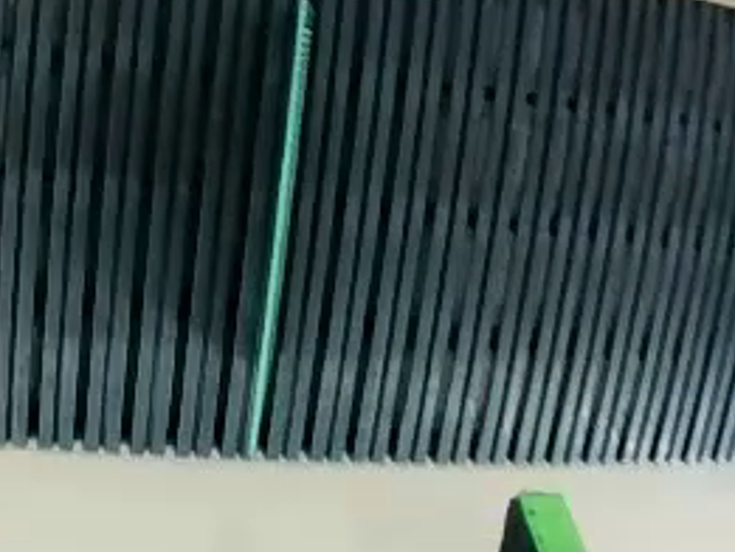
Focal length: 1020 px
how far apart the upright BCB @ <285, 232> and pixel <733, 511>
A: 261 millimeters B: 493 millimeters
A
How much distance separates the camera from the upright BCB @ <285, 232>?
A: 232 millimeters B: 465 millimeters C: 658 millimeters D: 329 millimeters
D
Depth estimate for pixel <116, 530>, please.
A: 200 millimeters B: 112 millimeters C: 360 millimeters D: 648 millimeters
C
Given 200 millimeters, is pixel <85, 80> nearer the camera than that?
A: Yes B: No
B
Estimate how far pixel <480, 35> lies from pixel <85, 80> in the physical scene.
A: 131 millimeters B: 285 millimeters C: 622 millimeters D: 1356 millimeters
A
